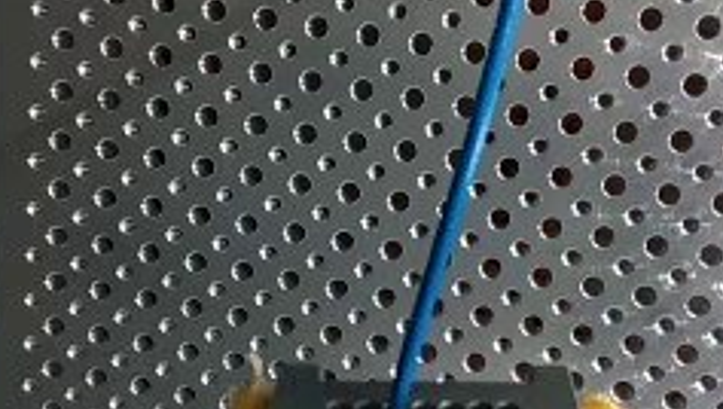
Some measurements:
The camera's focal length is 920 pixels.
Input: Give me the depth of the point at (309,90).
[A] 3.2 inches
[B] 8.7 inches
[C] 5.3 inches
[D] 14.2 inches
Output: D
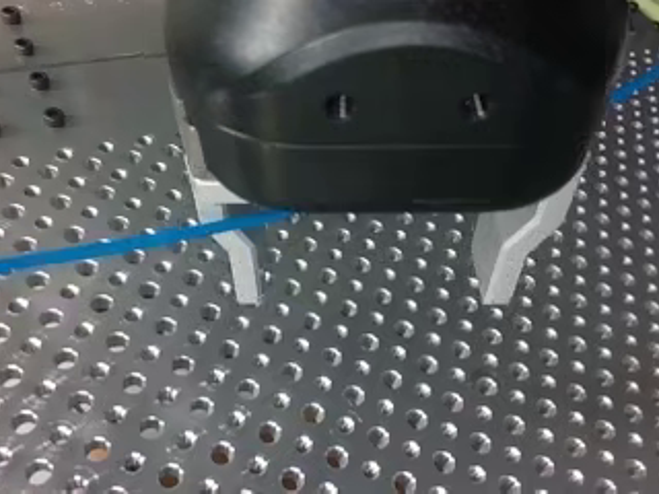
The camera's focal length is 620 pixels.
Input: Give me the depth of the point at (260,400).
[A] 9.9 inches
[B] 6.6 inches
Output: A
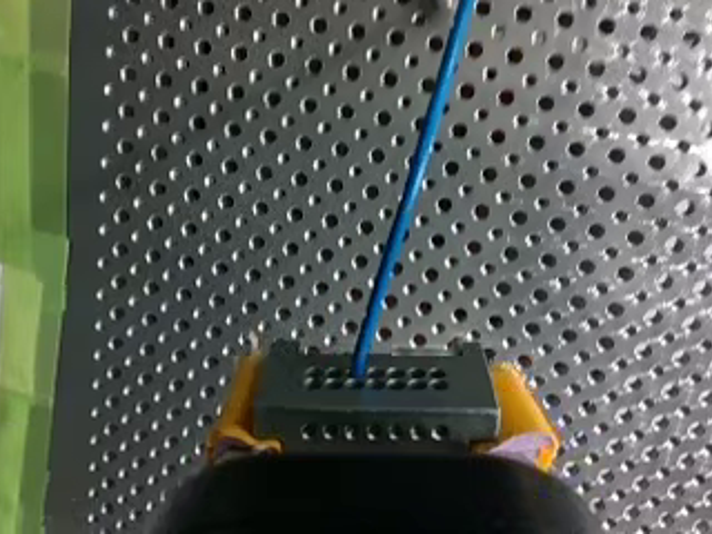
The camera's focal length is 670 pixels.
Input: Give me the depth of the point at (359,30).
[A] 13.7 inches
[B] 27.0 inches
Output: A
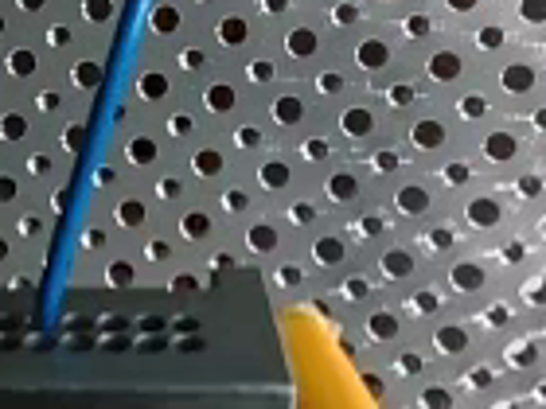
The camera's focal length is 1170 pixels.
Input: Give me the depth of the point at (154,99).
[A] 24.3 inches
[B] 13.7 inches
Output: B
